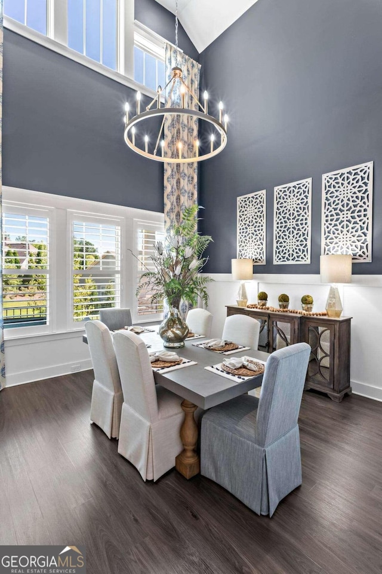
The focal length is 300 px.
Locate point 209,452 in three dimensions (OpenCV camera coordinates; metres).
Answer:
(0.12, 1.08, 1.95)

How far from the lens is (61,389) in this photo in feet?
11.6

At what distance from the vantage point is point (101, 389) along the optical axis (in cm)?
257

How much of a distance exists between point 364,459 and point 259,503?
3.44 feet

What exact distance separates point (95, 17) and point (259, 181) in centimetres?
341

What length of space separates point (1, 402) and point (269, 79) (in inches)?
214

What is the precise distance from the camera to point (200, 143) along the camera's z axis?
217 inches

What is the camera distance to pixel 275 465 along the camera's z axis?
1.70 meters

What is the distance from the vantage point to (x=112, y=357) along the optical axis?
2.35m

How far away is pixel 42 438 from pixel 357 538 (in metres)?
2.30

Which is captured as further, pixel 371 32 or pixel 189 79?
pixel 189 79

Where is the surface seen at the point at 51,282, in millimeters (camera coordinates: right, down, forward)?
(-1832, -59, 3908)

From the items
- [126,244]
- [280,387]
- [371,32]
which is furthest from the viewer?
[126,244]

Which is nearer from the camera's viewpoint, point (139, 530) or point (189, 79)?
point (139, 530)

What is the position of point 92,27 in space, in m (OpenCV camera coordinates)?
(-1.43, -3.78, 4.36)

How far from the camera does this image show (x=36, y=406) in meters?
3.08

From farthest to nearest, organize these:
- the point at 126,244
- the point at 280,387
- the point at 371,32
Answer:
the point at 126,244 → the point at 371,32 → the point at 280,387

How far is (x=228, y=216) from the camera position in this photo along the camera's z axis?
5.04 m

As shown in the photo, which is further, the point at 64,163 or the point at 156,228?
the point at 156,228

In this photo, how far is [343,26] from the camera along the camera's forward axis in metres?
3.50

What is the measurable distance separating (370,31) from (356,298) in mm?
2927

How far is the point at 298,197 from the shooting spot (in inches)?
156

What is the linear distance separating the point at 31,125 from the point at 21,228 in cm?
130
